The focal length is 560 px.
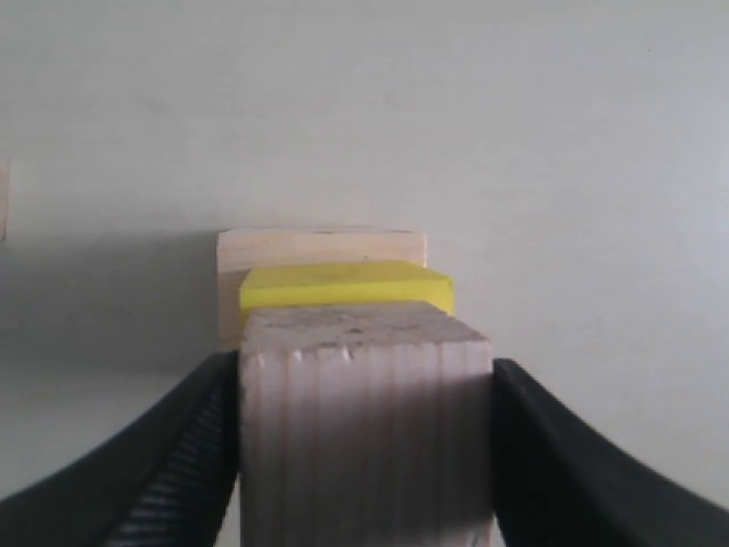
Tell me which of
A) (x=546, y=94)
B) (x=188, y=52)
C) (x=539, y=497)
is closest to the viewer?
(x=539, y=497)

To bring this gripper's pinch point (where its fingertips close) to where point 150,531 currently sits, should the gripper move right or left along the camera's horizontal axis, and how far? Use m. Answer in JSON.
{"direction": "left", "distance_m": 0.029}

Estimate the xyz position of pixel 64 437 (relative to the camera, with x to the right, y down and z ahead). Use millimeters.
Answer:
(-148, 94, 281)

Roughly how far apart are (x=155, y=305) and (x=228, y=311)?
0.090 m

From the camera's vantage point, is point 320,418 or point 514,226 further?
point 514,226

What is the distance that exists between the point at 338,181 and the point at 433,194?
0.165ft

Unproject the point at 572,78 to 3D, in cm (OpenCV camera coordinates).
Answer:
(11.1, -9.0, 29.8)

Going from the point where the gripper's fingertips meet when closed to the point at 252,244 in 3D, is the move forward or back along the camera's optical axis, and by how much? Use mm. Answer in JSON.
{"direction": "forward", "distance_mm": 91}

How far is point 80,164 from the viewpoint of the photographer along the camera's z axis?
272 mm

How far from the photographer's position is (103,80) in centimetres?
27.1

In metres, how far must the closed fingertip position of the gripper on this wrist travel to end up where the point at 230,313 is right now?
0.103

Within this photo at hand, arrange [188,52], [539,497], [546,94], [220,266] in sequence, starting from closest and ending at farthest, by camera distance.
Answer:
[539,497], [220,266], [188,52], [546,94]

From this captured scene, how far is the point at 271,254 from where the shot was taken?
0.211 meters

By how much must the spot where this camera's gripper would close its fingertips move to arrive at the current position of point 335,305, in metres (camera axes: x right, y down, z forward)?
(-0.009, -0.017, 0.027)

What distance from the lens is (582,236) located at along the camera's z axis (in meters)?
0.307

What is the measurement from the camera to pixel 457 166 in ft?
0.967

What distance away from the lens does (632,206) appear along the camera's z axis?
1.014ft

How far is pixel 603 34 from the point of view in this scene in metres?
0.299

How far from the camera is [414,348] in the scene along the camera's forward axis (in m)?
0.106

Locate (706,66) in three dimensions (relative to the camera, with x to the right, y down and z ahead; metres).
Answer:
(0.187, -0.098, 0.308)

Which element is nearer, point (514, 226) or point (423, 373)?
point (423, 373)

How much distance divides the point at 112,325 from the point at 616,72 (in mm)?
292

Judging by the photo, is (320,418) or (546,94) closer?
(320,418)

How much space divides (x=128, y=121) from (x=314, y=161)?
9.2 centimetres

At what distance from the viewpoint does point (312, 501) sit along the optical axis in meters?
0.104

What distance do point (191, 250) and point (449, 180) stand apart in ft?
0.449

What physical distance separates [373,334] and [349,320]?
0.050 ft
